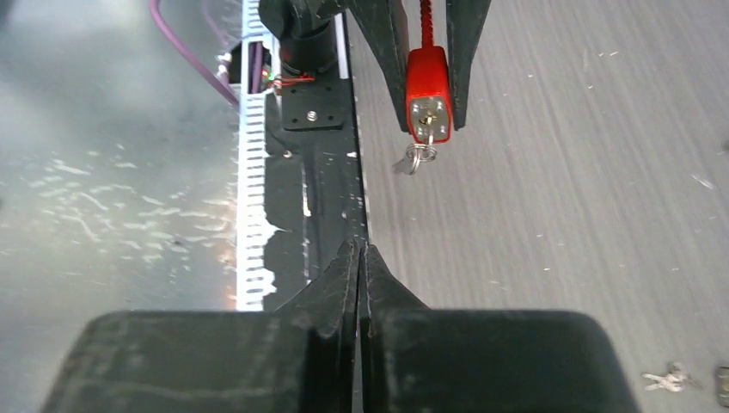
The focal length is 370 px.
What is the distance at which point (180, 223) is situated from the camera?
377mm

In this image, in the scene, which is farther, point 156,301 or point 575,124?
point 575,124

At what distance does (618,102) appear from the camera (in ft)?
1.45

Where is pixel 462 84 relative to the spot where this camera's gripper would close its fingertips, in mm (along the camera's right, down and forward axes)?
(46, -71, 15)

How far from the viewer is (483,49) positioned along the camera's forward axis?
46.6 cm

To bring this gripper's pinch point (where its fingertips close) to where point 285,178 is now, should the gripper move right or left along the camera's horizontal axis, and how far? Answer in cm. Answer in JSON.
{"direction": "left", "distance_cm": 8.3}

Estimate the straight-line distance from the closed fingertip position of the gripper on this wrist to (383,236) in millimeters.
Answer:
231

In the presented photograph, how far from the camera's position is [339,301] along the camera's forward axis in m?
0.09

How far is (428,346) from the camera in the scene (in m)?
0.03

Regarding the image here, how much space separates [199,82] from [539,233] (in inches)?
16.55

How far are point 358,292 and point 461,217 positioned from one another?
0.31m

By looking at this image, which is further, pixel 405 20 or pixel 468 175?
pixel 468 175

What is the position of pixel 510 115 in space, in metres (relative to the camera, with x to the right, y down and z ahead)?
(0.167, -0.107, 0.432)

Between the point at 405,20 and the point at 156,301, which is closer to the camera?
the point at 405,20

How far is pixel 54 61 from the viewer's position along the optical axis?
0.45m

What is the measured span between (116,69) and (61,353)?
31.9 cm

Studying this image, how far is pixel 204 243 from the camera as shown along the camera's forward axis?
0.37m

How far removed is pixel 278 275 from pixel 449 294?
166mm

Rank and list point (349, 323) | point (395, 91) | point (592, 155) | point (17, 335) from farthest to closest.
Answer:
point (592, 155), point (17, 335), point (395, 91), point (349, 323)

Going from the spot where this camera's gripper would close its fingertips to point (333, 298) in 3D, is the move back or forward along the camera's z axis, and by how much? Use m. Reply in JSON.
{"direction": "back", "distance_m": 0.063}

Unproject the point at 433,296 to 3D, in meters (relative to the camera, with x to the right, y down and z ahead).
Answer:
(0.065, 0.085, 0.358)

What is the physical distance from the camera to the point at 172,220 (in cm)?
37.8

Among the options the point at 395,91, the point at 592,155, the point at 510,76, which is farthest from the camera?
the point at 510,76

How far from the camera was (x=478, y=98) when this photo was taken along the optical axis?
1.443ft

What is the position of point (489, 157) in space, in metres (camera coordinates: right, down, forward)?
(0.137, -0.056, 0.413)

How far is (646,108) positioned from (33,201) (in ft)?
2.27

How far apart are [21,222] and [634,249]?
0.63 m
